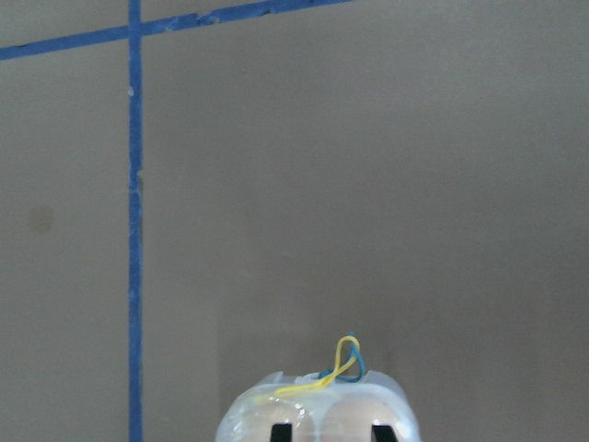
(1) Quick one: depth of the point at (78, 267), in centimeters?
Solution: 30.3 cm.
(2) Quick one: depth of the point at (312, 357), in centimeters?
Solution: 26.6 cm.
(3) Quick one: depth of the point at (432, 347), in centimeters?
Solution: 25.2 cm.
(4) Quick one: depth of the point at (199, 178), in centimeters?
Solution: 28.9 cm.
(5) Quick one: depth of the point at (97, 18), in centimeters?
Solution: 31.2 cm.
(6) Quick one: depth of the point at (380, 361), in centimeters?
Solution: 25.8 cm.
